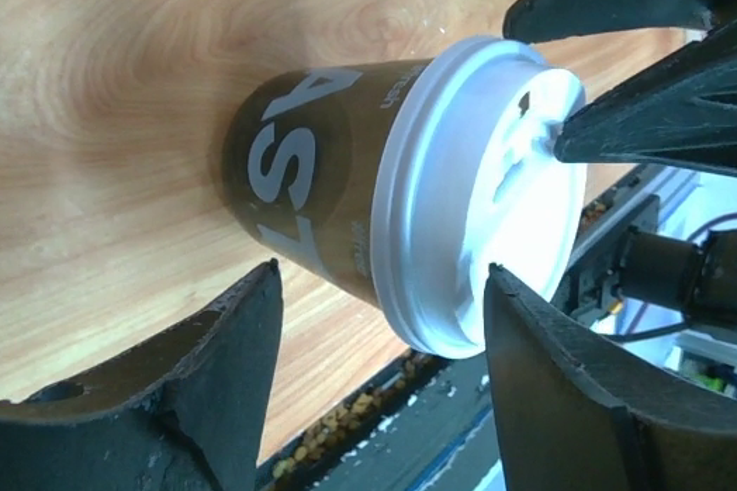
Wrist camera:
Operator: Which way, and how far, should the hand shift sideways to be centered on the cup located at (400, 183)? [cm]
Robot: 0.4 to the right
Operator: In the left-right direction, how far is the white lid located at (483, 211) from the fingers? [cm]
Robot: 2.4 to the right
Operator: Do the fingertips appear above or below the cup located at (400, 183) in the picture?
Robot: below
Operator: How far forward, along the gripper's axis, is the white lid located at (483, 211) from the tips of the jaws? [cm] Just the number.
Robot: 1.0
